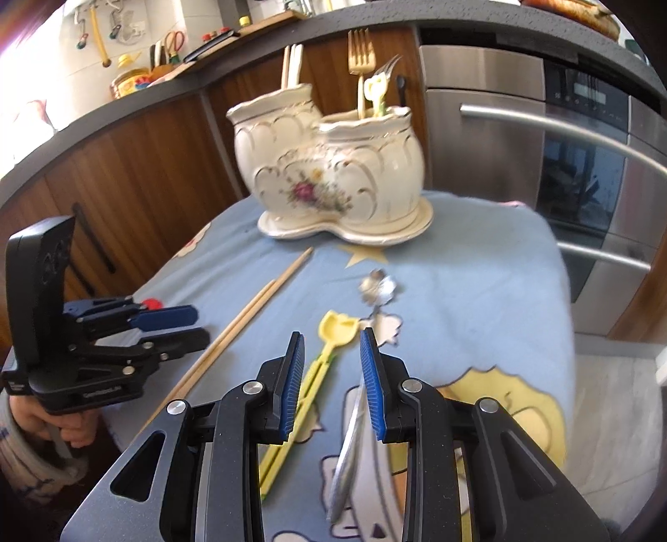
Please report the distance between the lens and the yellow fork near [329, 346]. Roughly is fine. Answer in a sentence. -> The range from the camera to the yellow fork near [329, 346] is 16 cm.
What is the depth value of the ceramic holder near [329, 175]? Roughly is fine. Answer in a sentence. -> The ceramic holder near [329, 175] sits 19 cm from the camera.
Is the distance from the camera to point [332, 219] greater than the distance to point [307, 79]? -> no
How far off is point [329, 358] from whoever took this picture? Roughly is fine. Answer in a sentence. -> Point [329, 358] appears at a camera distance of 16 cm.
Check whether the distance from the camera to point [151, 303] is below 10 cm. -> no
